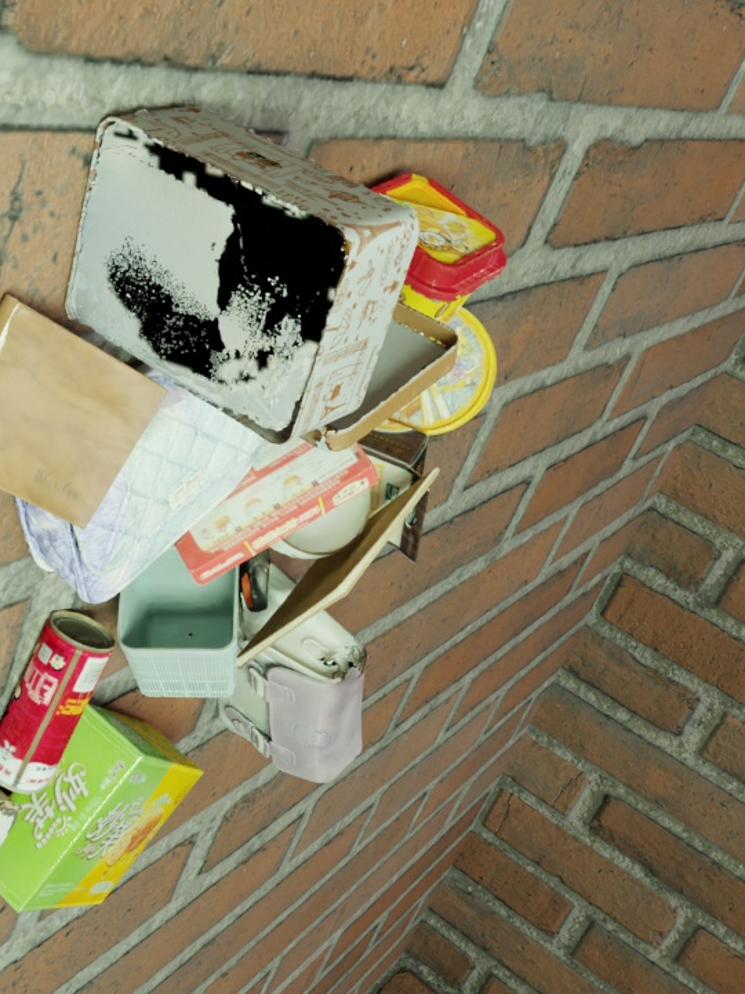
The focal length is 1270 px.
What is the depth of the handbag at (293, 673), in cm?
122.9
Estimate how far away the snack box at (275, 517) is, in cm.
92.9
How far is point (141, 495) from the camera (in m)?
0.815
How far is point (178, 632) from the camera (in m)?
0.955
